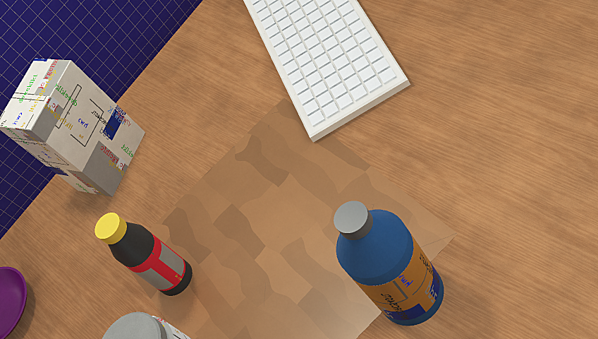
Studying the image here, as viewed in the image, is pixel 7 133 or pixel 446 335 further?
pixel 7 133

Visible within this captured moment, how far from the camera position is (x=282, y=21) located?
3.403 ft

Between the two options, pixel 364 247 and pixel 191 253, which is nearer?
pixel 364 247

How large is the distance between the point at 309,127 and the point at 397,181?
13.3 cm

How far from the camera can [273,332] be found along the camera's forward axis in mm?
822

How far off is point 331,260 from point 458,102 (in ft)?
0.73

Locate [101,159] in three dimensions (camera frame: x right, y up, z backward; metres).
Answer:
(-0.248, 0.013, -1.003)

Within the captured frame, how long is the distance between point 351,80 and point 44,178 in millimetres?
637

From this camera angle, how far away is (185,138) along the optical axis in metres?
1.03

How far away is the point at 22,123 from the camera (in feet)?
3.01

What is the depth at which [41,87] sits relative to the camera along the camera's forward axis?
939 mm

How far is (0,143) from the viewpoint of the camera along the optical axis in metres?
1.25

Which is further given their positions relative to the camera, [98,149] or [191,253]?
[98,149]

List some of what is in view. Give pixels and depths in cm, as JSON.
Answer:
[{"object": "box", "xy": [71, 126], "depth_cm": 95.6}]

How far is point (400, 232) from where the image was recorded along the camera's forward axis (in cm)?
67.9

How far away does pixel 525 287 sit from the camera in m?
0.73

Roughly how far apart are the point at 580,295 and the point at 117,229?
1.469 feet

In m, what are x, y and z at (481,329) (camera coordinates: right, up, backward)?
(0.168, -0.147, -0.732)
